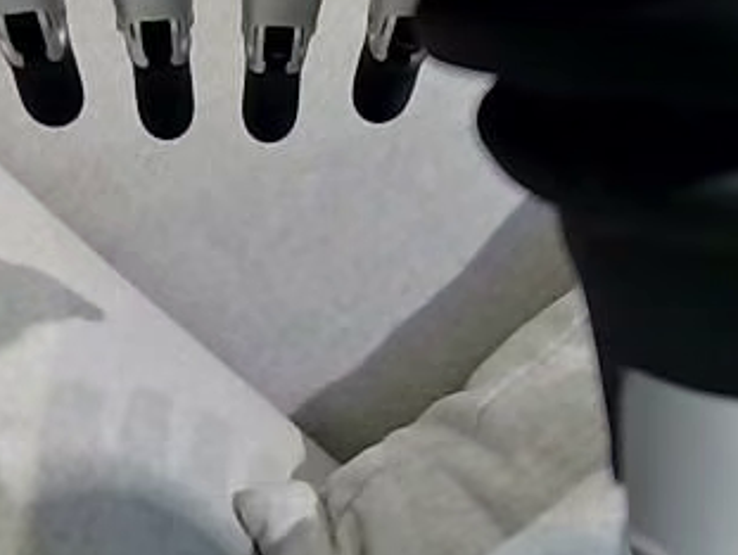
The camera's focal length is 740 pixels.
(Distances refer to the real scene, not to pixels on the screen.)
Length of the straight line joining the spot at pixel (93, 487) and the spot at pixel (658, 416)? 6.9 inches
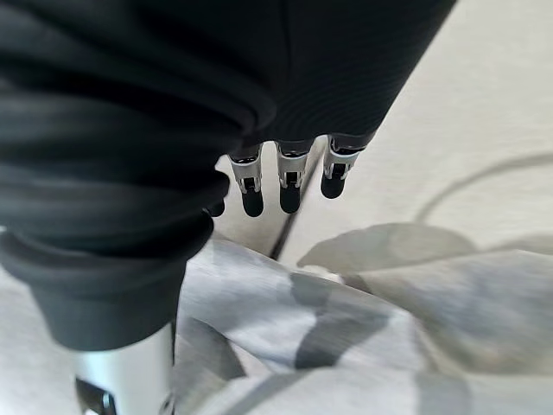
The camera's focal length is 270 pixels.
Length of the straight line joining the spot at pixel (31, 278) and the spot at pixel (323, 116)? 3.6 inches
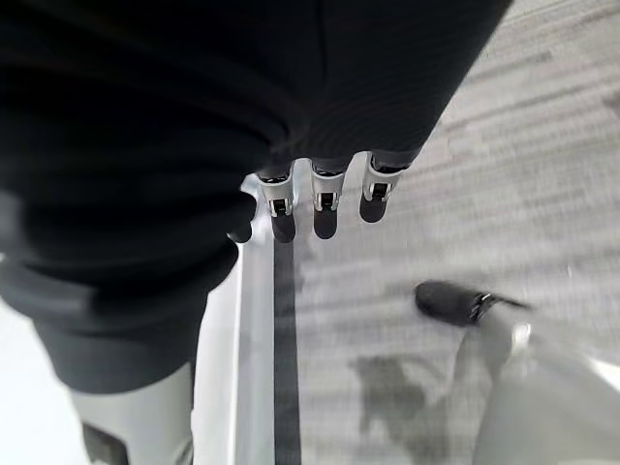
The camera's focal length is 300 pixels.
Length of the straight line joining the spot at pixel (399, 51) and the spot at pixel (221, 404)? 13.8 inches
